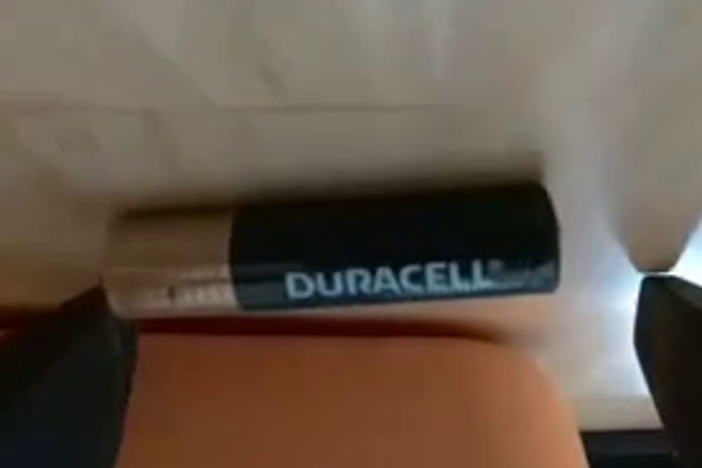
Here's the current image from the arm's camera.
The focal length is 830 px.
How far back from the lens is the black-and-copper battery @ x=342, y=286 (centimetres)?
8.6
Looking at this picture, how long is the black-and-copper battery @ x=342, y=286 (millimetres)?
48
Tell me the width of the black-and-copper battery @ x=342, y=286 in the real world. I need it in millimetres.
11
